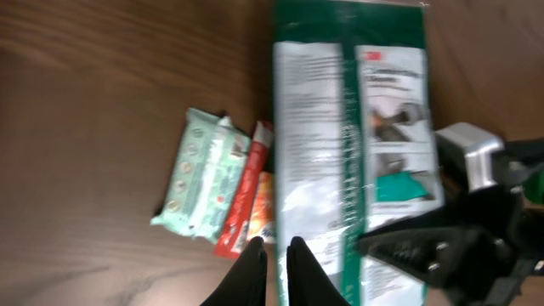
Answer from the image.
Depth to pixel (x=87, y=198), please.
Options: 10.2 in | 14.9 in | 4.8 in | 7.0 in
10.2 in
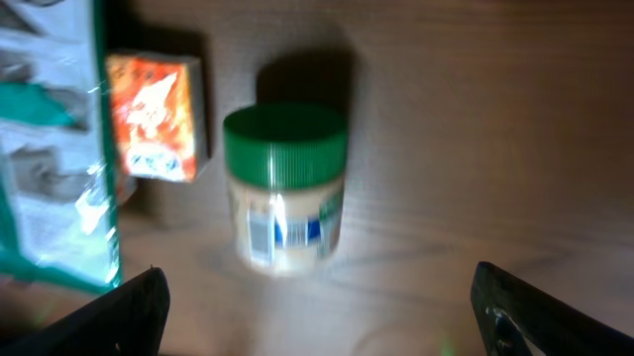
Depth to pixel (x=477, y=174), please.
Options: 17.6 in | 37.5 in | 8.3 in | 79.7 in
8.3 in
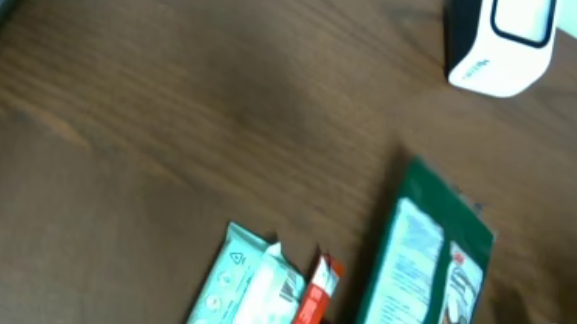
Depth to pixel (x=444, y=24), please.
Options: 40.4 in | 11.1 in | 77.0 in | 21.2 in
21.2 in
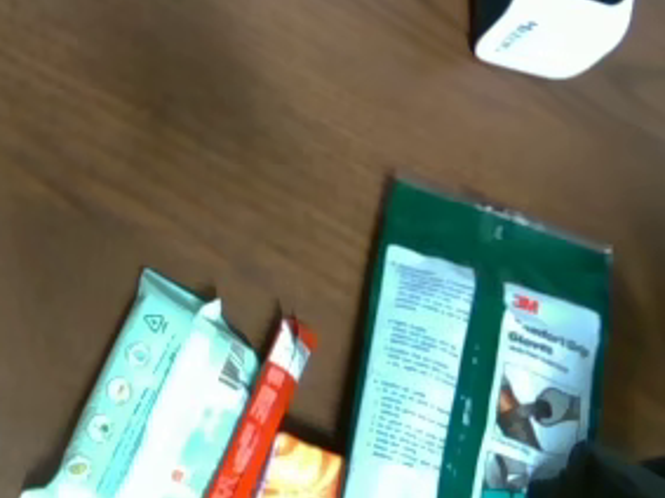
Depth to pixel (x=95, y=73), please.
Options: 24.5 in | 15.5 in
15.5 in
